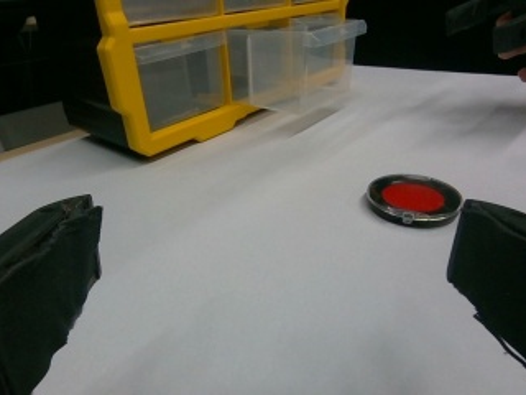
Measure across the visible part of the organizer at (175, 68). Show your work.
Real size ≈ 31.5 cm
Edges: (64, 78), (347, 78)
Size in the image = 347 − 64 = 283 px
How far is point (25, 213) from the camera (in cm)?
28.0
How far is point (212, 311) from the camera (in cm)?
18.0
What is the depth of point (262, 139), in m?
0.385
